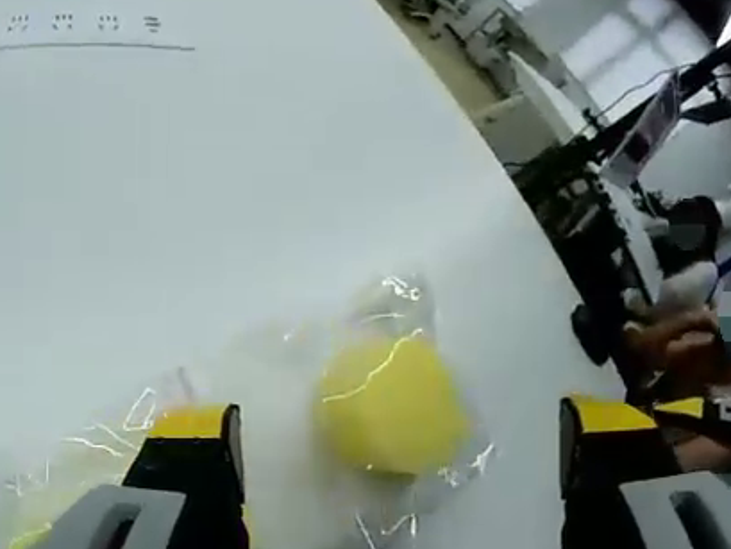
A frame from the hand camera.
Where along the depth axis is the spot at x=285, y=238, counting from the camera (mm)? around 235 mm
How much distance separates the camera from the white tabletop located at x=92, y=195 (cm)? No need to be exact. around 16 cm
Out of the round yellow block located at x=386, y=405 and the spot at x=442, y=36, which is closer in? the round yellow block located at x=386, y=405
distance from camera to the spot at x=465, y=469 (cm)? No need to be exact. around 23 cm
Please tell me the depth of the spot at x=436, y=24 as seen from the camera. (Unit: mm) around 3502 mm
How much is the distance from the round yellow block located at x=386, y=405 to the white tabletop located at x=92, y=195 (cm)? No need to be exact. around 19 cm
